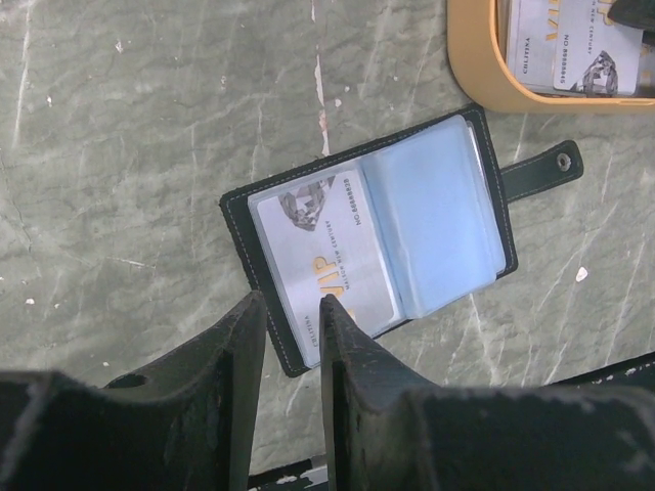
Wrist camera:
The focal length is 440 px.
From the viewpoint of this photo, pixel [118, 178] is 20 centimeters away.
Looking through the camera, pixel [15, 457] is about 3 centimeters away.
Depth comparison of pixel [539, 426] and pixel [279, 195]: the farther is pixel [279, 195].
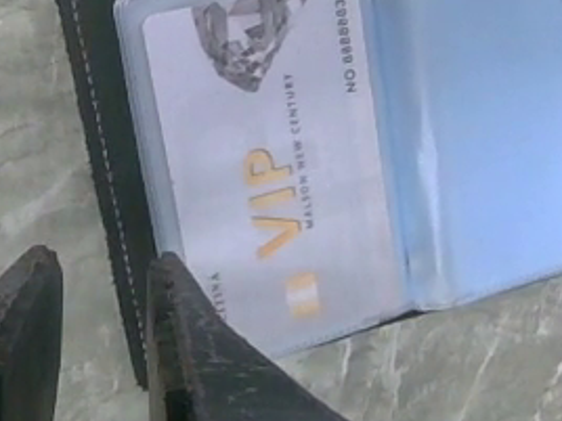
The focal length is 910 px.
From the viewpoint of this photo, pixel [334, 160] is 22 centimeters away.
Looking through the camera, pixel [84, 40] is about 20 centimeters away.
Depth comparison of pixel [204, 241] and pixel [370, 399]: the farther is pixel [370, 399].
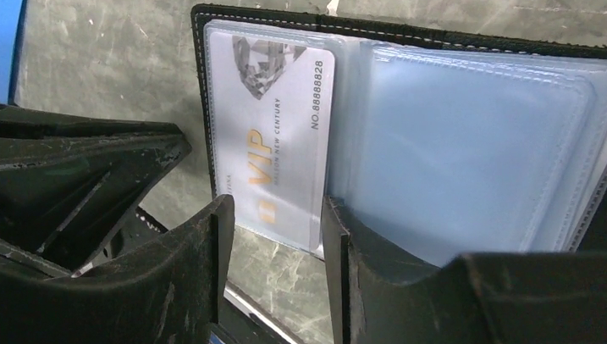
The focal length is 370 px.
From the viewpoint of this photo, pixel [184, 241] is 10 centimeters away.
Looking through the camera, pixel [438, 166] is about 11 centimeters away.
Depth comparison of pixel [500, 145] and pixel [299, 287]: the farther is pixel [299, 287].
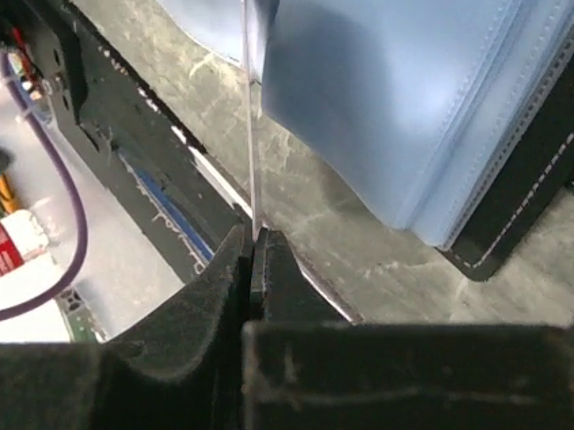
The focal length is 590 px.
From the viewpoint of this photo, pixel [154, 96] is 27 centimeters away.
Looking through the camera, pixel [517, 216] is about 13 centimeters away.
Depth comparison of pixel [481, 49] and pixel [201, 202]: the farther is pixel [201, 202].
